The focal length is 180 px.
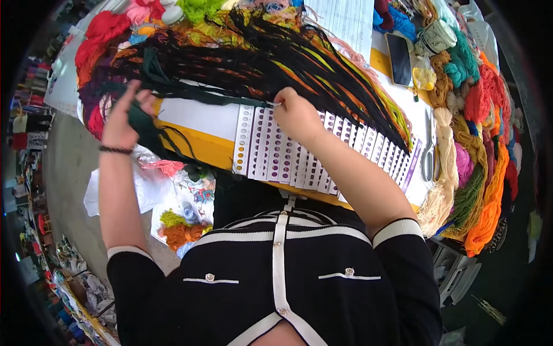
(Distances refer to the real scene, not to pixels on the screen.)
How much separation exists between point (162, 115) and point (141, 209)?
667 millimetres

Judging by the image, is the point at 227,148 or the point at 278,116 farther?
the point at 227,148

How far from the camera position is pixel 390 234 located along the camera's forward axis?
21.6cm

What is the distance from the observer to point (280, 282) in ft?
0.646

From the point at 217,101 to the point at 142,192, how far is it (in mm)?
724

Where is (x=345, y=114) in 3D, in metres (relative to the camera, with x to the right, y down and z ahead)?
(0.160, -0.133, 0.362)

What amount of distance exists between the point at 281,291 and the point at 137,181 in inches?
34.80

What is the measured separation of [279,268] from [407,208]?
8.89 inches

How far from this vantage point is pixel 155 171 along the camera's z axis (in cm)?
87.6

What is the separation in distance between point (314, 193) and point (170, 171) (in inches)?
35.02

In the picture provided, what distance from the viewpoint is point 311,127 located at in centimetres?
28.5

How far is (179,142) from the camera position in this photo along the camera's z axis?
385 mm

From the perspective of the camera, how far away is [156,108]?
38.3cm

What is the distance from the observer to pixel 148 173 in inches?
32.24

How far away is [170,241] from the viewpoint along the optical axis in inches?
42.69

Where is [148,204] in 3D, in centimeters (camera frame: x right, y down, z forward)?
(-70.0, 17.1, 81.6)

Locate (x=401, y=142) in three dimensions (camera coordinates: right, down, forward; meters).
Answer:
(0.320, -0.081, 0.360)

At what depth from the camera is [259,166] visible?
0.387m

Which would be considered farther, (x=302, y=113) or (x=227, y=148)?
(x=227, y=148)

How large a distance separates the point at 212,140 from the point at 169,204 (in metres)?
0.949
